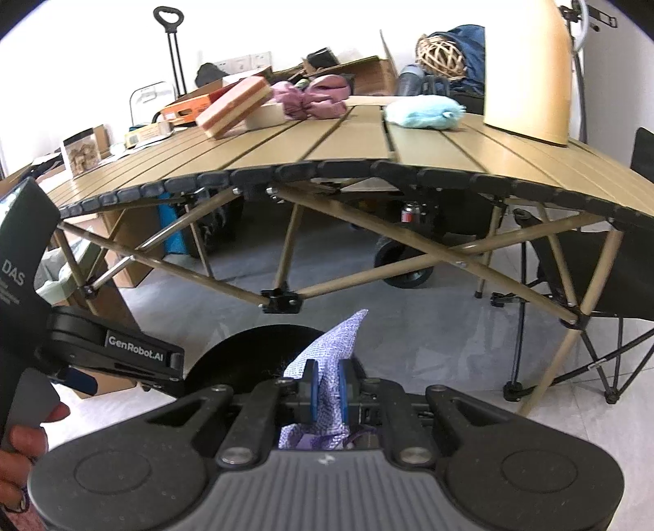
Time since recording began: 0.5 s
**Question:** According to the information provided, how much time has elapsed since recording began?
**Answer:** The elapsed time since recording began is 0.5 s.

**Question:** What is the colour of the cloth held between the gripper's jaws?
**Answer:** Pale lilac

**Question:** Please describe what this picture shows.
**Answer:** A gripper holds a piece of cloth in front of a slatted folding table with assorted items on top, while a black chair stands to the right and boxes are visible behind.

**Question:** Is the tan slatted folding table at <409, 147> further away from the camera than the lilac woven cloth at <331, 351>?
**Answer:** yes

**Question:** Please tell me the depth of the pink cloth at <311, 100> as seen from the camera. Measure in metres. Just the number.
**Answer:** 0.366

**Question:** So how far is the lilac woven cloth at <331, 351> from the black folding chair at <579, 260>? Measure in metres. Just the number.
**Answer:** 0.652

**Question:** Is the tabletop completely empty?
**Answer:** No, several items are resting on the tabletop.

